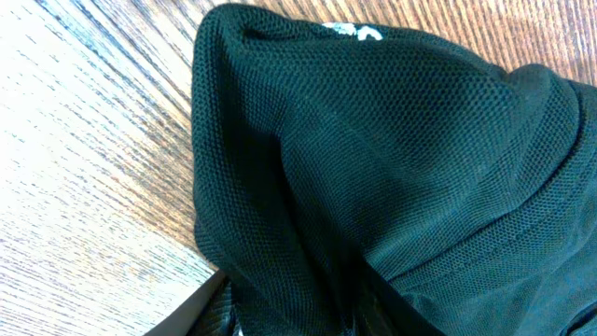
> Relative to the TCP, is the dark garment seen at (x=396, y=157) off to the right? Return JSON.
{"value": true}
